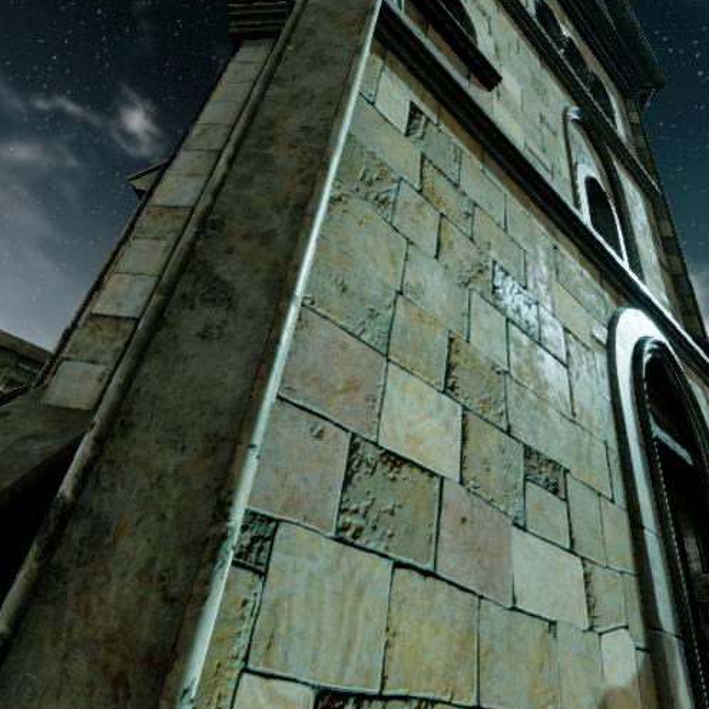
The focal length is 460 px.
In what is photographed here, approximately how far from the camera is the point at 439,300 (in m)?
2.86

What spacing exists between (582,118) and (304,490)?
871 centimetres

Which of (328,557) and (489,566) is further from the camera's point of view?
(489,566)

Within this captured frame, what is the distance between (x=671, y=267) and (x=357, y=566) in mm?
9068

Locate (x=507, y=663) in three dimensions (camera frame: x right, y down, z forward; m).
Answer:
(0.72, 1.47, 2.25)

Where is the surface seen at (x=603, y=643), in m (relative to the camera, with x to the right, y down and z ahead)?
(1.47, 1.72, 2.86)

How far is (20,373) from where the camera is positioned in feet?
36.6

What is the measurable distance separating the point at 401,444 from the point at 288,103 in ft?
6.39

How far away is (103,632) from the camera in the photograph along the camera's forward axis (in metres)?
1.18

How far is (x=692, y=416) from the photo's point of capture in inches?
218

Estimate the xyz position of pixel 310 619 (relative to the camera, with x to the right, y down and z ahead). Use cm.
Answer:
(-16, 94, 163)

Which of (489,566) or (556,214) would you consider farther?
(556,214)

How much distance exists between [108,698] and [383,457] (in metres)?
1.32

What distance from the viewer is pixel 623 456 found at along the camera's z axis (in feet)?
12.9

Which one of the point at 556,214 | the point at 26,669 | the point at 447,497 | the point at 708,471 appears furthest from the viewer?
the point at 708,471

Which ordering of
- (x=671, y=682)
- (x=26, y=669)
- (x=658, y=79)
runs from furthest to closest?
(x=658, y=79)
(x=671, y=682)
(x=26, y=669)

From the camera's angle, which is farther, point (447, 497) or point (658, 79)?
point (658, 79)

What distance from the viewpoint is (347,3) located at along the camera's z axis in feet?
10.4

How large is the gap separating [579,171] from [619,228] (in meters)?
1.17

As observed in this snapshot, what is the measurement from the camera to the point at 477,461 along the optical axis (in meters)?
2.60

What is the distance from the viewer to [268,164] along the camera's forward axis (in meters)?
2.24

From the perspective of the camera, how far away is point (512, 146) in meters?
4.21

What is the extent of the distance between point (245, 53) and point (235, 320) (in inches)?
235
